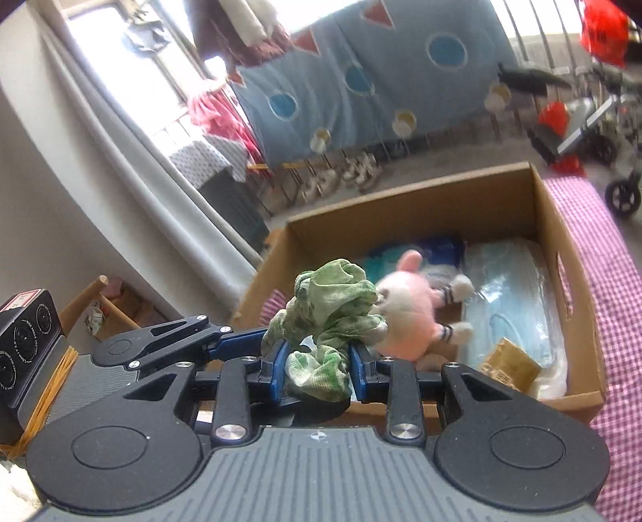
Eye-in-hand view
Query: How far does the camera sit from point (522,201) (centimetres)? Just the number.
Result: 30.0
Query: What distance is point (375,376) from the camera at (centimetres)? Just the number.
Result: 9.5
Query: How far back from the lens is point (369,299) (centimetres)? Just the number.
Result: 13.1
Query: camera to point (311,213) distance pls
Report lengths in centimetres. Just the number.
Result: 44.1
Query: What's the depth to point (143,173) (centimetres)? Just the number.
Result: 101.4
